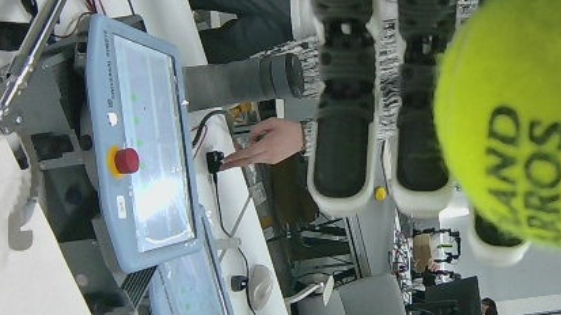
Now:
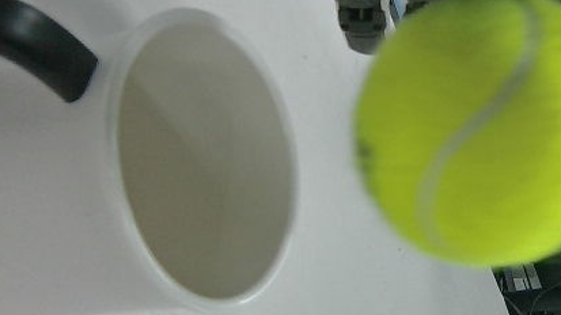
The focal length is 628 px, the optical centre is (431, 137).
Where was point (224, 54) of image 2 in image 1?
out of view
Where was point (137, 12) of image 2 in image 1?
out of view
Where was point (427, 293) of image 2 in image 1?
out of view
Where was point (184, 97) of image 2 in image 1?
out of view
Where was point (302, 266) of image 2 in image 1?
out of view
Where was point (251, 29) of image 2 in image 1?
out of view
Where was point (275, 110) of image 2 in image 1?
out of view
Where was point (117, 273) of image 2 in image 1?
out of view
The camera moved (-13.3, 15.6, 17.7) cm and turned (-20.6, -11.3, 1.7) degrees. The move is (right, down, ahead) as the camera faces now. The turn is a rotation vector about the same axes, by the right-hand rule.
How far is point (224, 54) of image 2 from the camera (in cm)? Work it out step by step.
In image 1: out of view, so can't triangulate
Estimated depth: about 22.3 cm
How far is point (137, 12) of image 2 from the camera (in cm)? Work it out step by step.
In image 1: out of view, so can't triangulate
Estimated depth: about 29.5 cm
